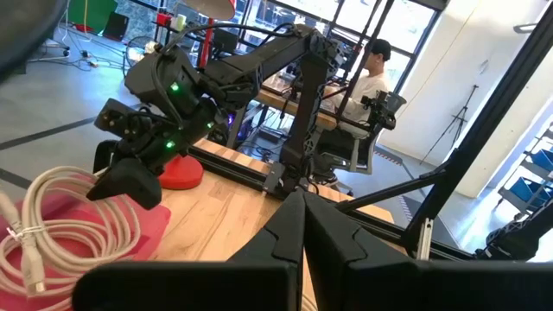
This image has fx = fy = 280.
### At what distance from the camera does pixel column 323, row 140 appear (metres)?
2.171 metres

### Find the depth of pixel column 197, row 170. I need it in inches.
27.9 inches

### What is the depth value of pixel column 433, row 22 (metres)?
4.136 metres

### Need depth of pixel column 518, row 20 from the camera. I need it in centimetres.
373.2 centimetres

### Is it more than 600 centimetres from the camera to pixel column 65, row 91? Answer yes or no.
no

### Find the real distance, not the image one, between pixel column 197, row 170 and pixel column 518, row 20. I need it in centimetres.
495.6 centimetres

